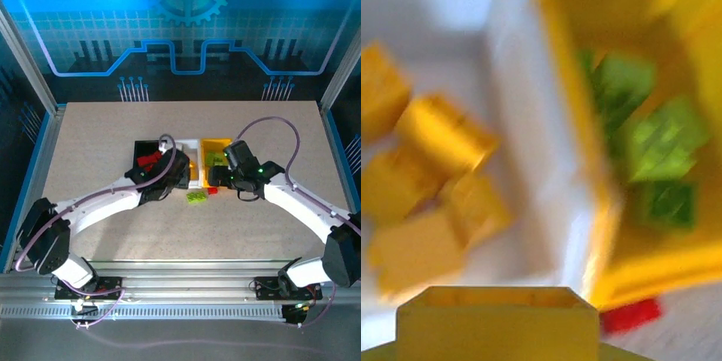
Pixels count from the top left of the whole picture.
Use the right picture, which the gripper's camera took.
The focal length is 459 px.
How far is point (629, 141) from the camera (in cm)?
24.8
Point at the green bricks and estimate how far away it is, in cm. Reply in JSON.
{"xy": [649, 141], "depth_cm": 24.5}
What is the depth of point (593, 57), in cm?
30.4
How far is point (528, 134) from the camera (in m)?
0.24
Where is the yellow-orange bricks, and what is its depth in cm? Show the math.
Position in the image: (422, 187)
Edges: (372, 157), (412, 214)
Apparent span = sqrt((412 - 372)^2 + (214 - 157)^2) = 70 px
Physical span ≈ 3.4 cm
Depth = focal length * physical span / apparent span = 459 * 3.4 / 70 = 22.3 cm
